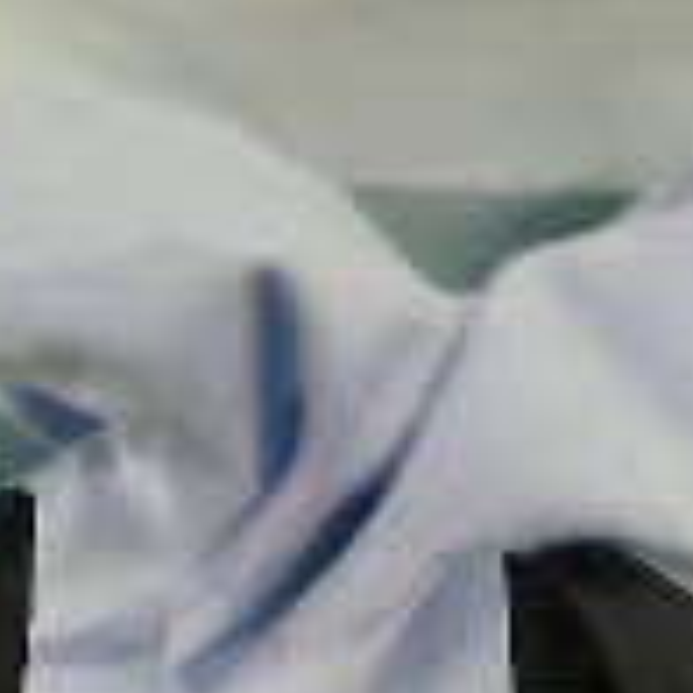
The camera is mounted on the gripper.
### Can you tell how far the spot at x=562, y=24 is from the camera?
0.223 m

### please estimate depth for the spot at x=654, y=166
0.234 m

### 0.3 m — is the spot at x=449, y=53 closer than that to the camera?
Yes

